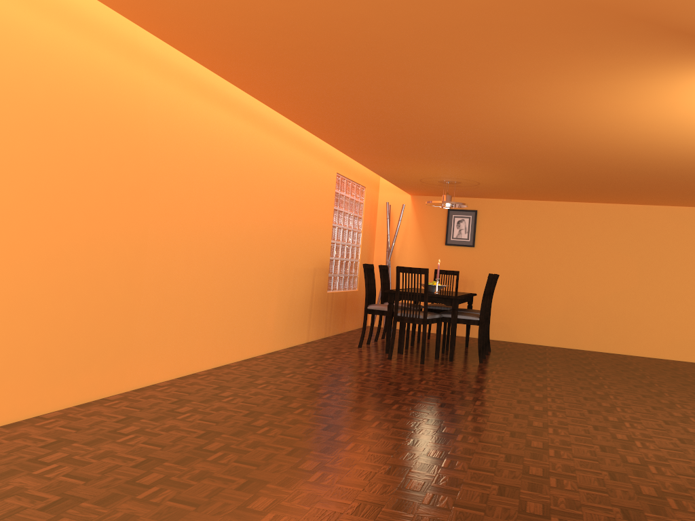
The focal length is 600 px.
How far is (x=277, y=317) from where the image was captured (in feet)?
16.7

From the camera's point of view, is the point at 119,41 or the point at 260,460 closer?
the point at 260,460

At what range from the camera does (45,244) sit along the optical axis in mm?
2666

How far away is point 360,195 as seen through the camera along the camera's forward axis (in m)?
7.12

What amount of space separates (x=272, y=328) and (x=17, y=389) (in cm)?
254

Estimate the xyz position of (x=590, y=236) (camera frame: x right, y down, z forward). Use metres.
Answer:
(2.83, -0.28, 7.00)

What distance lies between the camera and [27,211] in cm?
256

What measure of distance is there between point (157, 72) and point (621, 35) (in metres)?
2.34

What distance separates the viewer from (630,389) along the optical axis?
4.62 m

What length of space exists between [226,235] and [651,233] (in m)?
5.02

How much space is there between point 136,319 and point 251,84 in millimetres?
1427

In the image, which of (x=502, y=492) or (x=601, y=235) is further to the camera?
(x=601, y=235)

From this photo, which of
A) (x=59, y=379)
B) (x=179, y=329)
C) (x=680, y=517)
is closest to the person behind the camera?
(x=680, y=517)

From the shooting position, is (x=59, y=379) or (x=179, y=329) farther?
(x=179, y=329)

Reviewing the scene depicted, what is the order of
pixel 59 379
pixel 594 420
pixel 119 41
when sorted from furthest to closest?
pixel 594 420 → pixel 119 41 → pixel 59 379

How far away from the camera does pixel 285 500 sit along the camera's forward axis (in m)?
1.98

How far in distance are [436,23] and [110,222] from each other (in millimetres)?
1867

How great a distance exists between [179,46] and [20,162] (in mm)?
852

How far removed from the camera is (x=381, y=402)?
3.50 m

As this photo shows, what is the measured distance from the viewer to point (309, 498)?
79.0 inches

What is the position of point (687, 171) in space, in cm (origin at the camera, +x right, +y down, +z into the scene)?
(265, -69, 468)

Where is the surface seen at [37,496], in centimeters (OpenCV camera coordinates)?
(-96, 73, 186)

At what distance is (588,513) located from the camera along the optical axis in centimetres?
207
